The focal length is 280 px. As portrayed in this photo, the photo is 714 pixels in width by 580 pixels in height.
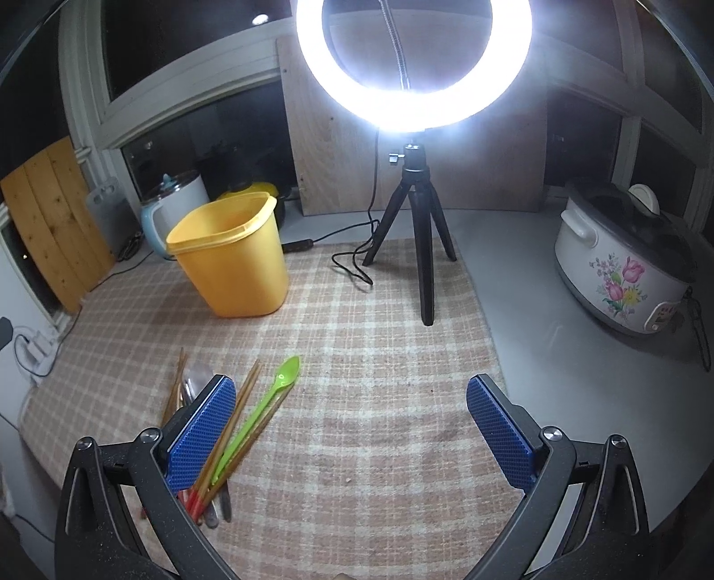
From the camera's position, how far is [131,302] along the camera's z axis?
0.432 meters

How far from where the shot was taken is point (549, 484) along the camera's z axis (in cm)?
4.1

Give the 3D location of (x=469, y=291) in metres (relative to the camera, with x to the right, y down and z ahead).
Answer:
(0.159, -0.005, 0.353)

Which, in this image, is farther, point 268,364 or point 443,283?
point 443,283

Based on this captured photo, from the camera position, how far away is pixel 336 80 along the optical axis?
237mm

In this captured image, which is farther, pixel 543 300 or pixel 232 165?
pixel 232 165

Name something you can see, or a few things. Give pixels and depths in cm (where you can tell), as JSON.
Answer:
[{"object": "black tripod", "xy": [419, 236], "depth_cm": 29.2}, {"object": "empty yellow plastic bin", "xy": [232, 258], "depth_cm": 28.9}, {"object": "green plastic spoon", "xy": [286, 373], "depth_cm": 29.0}, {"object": "floral rice cooker", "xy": [625, 272]}]

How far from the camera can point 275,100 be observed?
0.497 metres

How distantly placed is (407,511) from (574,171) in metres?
0.833

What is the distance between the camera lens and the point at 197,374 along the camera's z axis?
0.987ft

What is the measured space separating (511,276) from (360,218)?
1.013ft

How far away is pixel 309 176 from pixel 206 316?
0.337m

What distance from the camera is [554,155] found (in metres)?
0.493

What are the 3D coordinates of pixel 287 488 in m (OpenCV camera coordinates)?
(-0.060, 0.175, 0.199)

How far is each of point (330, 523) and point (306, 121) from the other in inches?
23.61

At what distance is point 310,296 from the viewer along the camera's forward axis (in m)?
0.385

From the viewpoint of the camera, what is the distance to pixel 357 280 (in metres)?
0.400

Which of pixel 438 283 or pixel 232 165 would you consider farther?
pixel 232 165
